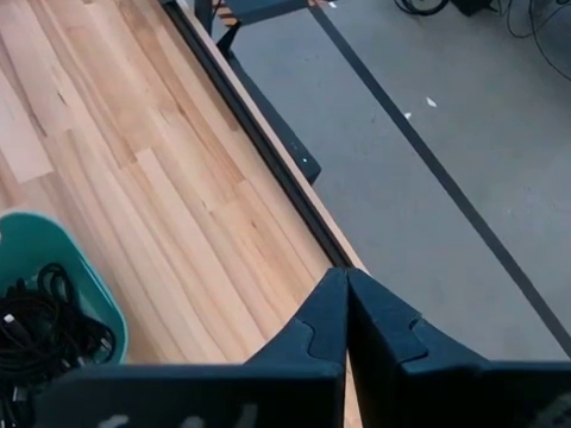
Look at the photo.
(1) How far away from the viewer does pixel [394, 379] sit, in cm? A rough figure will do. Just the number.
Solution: 6
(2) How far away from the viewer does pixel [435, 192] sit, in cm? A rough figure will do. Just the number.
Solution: 169
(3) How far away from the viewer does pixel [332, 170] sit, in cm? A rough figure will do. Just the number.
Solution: 162
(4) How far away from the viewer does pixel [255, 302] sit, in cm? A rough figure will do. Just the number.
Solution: 50
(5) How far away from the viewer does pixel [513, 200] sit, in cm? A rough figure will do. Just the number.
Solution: 177
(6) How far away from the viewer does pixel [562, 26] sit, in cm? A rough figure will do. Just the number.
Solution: 237
